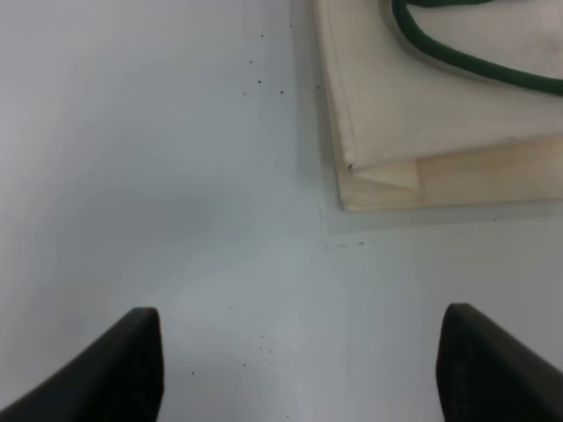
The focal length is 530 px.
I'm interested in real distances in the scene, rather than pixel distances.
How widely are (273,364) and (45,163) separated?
10.06 inches

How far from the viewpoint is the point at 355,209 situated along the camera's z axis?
1.385ft

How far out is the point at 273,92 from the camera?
0.49m

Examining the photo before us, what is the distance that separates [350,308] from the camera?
38.4cm

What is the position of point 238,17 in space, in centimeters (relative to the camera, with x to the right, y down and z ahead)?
(-4.8, -19.9, 54.1)

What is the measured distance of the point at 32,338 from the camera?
1.224ft

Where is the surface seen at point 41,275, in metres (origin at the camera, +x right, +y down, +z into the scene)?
(-0.180, 0.045, 0.397)

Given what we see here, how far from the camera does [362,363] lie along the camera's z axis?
1.190ft

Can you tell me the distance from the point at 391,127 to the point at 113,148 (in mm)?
233

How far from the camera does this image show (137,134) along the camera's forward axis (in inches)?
18.35

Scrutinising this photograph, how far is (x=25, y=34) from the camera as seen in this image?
1.742ft

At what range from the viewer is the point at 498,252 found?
0.41 meters

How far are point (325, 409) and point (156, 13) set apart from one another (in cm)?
41.5

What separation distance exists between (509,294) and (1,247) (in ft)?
1.25
